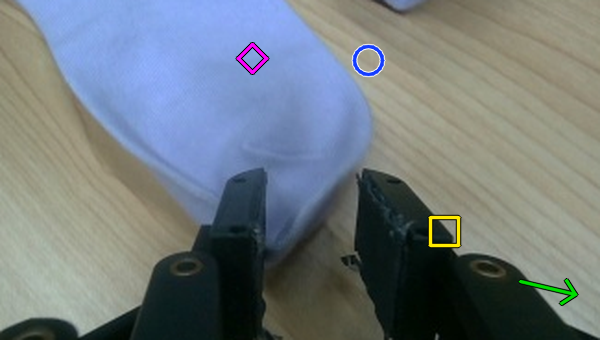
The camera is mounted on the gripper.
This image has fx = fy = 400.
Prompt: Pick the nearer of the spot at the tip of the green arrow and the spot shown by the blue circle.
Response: The spot at the tip of the green arrow.

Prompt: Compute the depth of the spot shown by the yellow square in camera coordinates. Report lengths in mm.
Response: 74 mm.

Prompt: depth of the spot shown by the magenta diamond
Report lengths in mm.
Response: 139 mm.

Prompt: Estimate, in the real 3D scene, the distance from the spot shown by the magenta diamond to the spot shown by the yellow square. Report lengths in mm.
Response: 92 mm.

